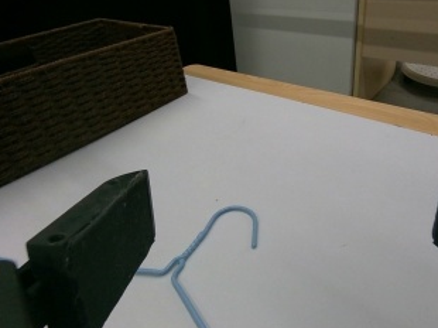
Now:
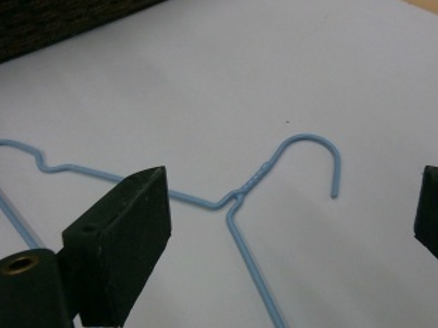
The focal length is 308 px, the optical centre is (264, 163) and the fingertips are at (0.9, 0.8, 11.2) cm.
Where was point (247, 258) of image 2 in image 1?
[191, 309]
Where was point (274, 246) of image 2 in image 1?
[210, 293]
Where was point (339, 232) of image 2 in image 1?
[260, 272]
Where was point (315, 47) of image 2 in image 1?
[237, 143]
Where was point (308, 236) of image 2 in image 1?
[237, 280]
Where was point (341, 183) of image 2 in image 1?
[259, 236]
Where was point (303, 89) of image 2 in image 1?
[228, 174]
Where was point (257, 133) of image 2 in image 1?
[194, 212]
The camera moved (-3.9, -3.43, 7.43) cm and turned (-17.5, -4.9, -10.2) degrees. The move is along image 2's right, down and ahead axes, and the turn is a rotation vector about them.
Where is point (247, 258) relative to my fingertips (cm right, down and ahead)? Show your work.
Match in image 1: (191, 309)
Lens distortion: small
With the camera's turn undone = (191, 309) rotated by (17.5, 4.9, 10.2) degrees = (209, 193)
Disparity in y = 193 - 258 = -65 px
Pixels from centre = 193 - 163 = 30 px
Depth = (focal length * move down - pixels from centre * move ahead) / disparity = (308 * (-3.43) - 30 * 7.43) / (-65) = (-1056.44 - 222.9) / (-65) = -1279.34 / (-65) = 19.7 cm
Right of the camera = (x - centre x) * depth / focal length = (247 - 264) * 19.7 / 308 = -1.1 cm
Down from the camera = (y - centre y) * depth / focal length = (258 - 163) * 19.7 / 308 = 6.1 cm
Offset = (right, down, depth) - fingertips = (-1.1, 6.1, 19.7) - (0.9, 0.8, 11.2) = (-2.0, 5.3, 8.5) cm
Between the fingers? no
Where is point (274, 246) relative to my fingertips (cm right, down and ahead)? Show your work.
Match in image 1: (210, 293)
Lens distortion: small
With the camera's turn undone = (210, 293) rotated by (17.5, 4.9, 10.2) degrees = (227, 183)
Disparity in y = 183 - 246 = -63 px
Pixels from centre = 183 - 163 = 20 px
Depth = (focal length * move down - pixels from centre * move ahead) / disparity = (308 * (-3.43) - 20 * 7.43) / (-63) = (-1056.44 - 148.6) / (-63) = -1205.04 / (-63) = 19.1 cm
Right of the camera = (x - centre x) * depth / focal length = (274 - 264) * 19.1 / 308 = 0.6 cm
Down from the camera = (y - centre y) * depth / focal length = (246 - 163) * 19.1 / 308 = 5.1 cm
Offset = (right, down, depth) - fingertips = (0.6, 5.1, 19.1) - (0.9, 0.8, 11.2) = (-0.3, 4.3, 7.9) cm
Between the fingers? no
